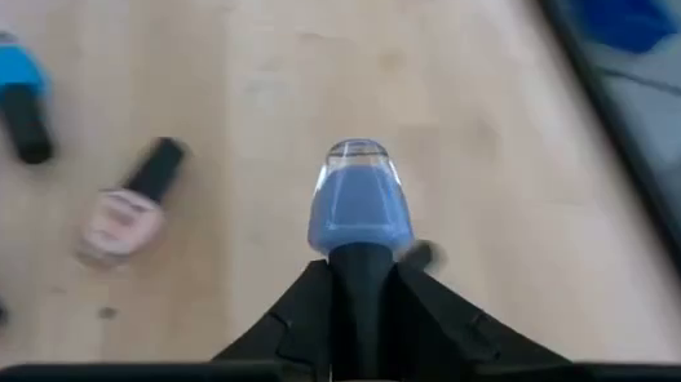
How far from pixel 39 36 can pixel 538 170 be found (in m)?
0.302

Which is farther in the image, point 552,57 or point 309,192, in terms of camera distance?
point 552,57

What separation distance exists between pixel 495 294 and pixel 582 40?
282mm

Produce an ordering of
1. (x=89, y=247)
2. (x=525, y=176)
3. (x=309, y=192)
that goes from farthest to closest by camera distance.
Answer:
(x=525, y=176) > (x=309, y=192) > (x=89, y=247)

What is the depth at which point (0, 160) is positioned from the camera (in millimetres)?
159

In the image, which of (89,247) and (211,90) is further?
(211,90)

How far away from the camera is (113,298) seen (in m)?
0.151

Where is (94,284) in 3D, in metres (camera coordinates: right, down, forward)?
(-0.093, 0.035, 0.151)

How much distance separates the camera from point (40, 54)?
0.622ft

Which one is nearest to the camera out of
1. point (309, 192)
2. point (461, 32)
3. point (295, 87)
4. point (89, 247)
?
point (89, 247)

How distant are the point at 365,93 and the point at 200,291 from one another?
0.518 feet

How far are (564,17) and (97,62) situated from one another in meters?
0.396

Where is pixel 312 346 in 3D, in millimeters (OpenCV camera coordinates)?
(-4, 24, 62)

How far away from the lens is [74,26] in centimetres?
20.5

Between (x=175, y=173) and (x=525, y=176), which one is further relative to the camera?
(x=525, y=176)

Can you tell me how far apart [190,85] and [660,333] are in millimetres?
308

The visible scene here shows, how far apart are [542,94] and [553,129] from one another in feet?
0.118

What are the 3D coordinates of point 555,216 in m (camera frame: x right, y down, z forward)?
(0.137, 0.016, 0.274)

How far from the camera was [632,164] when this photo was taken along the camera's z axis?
32.7cm

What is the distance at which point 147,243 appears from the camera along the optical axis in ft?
0.544

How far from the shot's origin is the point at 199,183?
18.8 centimetres

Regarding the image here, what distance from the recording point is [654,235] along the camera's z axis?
30.5 cm

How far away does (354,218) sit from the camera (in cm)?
10.1
